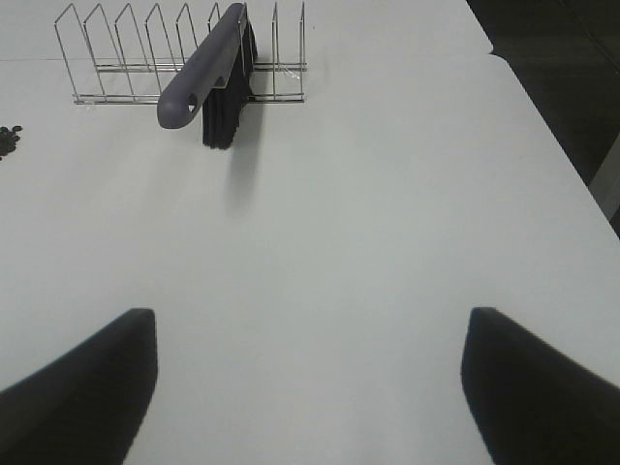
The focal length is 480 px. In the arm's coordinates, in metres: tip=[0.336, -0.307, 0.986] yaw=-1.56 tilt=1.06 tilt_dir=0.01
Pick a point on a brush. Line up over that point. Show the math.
Brush: at (209, 69)
Spot straight below the gripper: below the picture
Error right in the picture ≈ -0.082 m
Error up in the picture ≈ 0.322 m
Picture right, in the arm's axes = (cos(yaw), sin(yaw)) = (cos(-1.56), sin(-1.56)) = (0.011, -1.000)
Picture up, in the arm's axes = (-sin(yaw), cos(yaw)) = (1.000, 0.011)
Move = error right · picture right + error up · picture up = -0.082 · (0.011, -1.000) + 0.322 · (1.000, 0.011) = (0.321, 0.086) m
Target = tip + move = (0.336, -0.307) + (0.321, 0.086) = (0.657, -0.221) m
Distance to move = √(0.321² + 0.086²) = 0.332 m
Lined up to begin with (within 0.02 m)? 0.332 ≥ 0.02, so no
